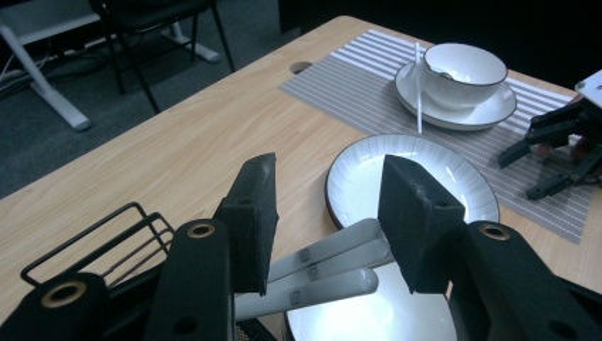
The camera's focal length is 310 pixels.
(1) Which side edge, right or left, could the white bowl at pixel x=464, y=73 reach with the shorter sideways trip? Answer in JSON.
Solution: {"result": "right"}
(2) Would turning the camera to the left make the white bowl at pixel x=464, y=73 drift toward the edge of the frame? Answer in JSON.
Solution: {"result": "yes"}
